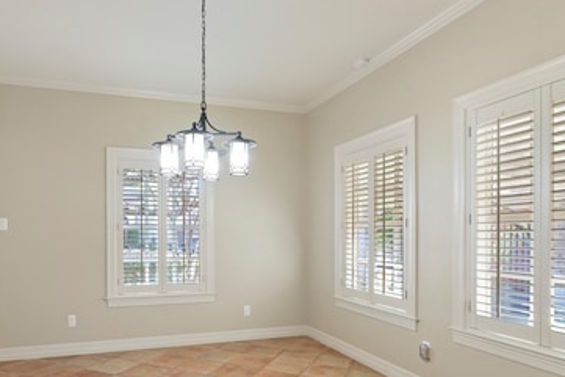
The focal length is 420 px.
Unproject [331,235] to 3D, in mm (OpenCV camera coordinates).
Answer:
(521, 554, 4898)

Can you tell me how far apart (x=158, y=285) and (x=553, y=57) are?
3.92m

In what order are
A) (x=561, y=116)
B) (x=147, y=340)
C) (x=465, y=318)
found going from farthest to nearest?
(x=147, y=340), (x=465, y=318), (x=561, y=116)

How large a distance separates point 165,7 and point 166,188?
2.18 meters

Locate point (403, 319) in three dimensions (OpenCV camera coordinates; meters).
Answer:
(1.01, 1.15, 3.71)

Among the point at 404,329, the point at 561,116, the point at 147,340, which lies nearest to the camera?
the point at 561,116

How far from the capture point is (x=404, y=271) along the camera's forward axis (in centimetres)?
374

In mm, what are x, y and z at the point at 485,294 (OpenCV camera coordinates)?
(1345, 732, 2989)

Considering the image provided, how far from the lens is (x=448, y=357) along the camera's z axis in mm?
3249

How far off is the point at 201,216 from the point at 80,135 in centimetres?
158

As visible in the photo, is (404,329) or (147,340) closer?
(404,329)

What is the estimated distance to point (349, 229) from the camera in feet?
15.1

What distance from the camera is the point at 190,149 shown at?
2465 mm

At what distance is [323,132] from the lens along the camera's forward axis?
5.18m

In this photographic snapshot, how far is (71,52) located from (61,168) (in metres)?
1.25

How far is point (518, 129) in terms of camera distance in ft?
9.43

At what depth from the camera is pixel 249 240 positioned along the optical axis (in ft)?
16.7

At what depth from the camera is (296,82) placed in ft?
15.3

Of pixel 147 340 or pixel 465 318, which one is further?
pixel 147 340

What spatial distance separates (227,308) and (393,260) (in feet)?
6.78

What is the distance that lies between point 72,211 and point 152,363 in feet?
5.88

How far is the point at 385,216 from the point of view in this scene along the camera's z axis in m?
4.06
